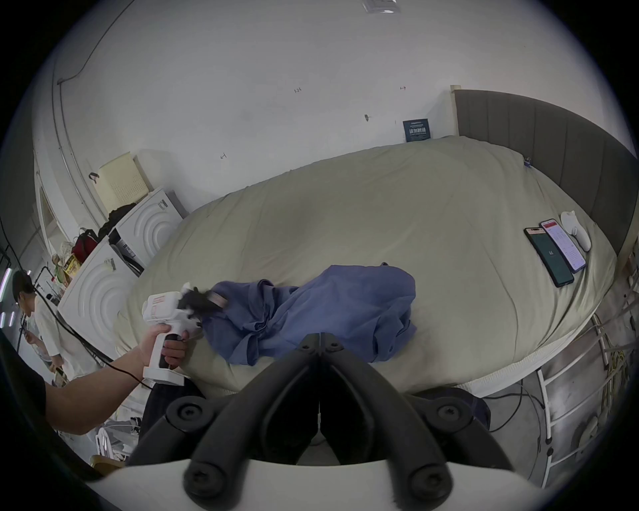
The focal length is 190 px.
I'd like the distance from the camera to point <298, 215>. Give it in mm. 585 millimetres
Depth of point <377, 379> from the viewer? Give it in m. 0.063 metres
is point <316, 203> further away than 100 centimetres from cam no
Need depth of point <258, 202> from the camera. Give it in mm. 807 millimetres
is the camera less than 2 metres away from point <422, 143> yes
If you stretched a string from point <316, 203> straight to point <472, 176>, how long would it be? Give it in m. 0.534 metres
